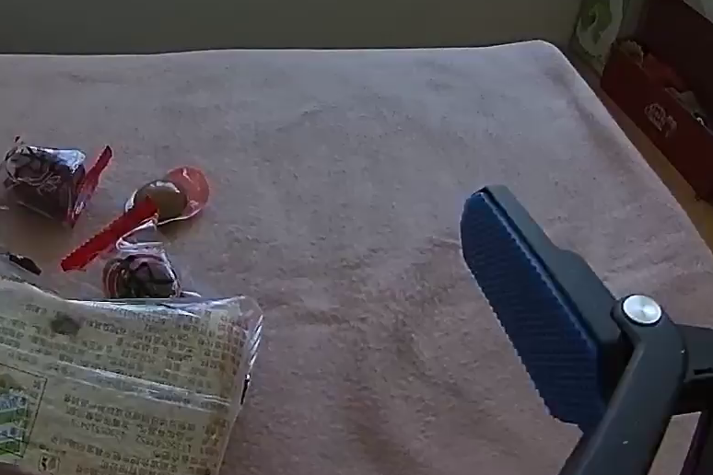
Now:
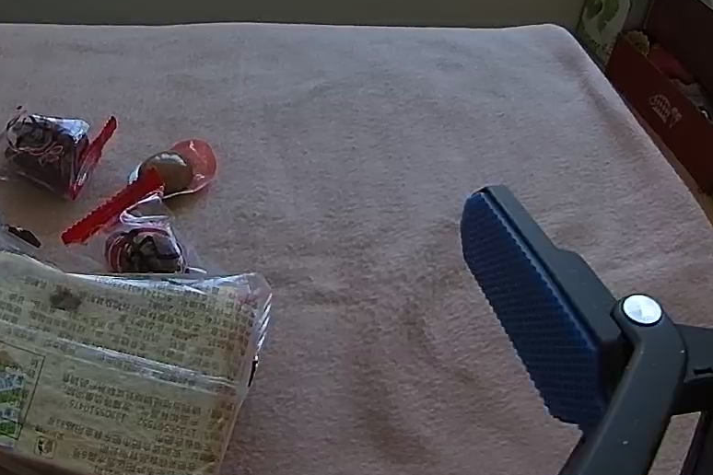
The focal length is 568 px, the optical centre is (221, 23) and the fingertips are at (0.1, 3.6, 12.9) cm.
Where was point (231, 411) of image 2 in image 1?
[225, 427]
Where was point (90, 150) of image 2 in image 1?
[87, 179]
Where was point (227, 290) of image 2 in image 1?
[218, 313]
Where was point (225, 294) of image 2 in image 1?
[217, 316]
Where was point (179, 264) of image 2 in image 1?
[174, 289]
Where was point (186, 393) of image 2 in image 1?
[181, 411]
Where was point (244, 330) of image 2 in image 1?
[236, 351]
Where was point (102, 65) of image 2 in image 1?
[99, 95]
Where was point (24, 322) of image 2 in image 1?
[26, 346]
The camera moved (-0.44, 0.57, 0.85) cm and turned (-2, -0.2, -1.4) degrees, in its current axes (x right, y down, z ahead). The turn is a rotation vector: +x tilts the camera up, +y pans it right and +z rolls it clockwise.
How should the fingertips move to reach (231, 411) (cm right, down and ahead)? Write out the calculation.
In image 1: (225, 427)
Lens distortion: too large to triangulate
Estimated depth: about 14.7 cm
Right of the camera: about 0.3 cm
Down from the camera: about 12.1 cm
Offset = (right, down, depth) - fingertips = (0.3, 12.1, 14.7) - (0.1, 3.6, 12.9) = (0.2, 8.5, 1.8) cm
If I closed now, would that point be between the fingertips? no
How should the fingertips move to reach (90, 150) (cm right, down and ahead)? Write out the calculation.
In image 1: (87, 179)
Lens distortion: small
Corrected for the turn = (87, 179) rotated by (2, 0.2, 1.4) degrees = (87, 155)
Disparity in y = 155 - 150 = 5 px, too small to triangulate
Estimated depth: about 28.0 cm
Right of the camera: about -6.7 cm
Down from the camera: about 6.5 cm
Offset = (right, down, depth) - fingertips = (-6.7, 6.5, 28.0) - (0.1, 3.6, 12.9) = (-6.8, 2.9, 15.1) cm
If I closed now, would that point be between the fingertips? no
